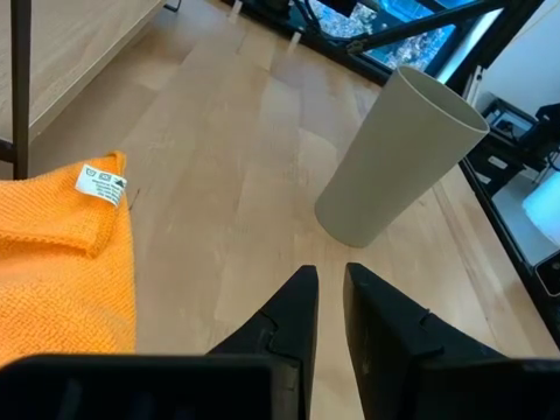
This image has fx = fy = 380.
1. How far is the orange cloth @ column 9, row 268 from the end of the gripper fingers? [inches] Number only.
5.4
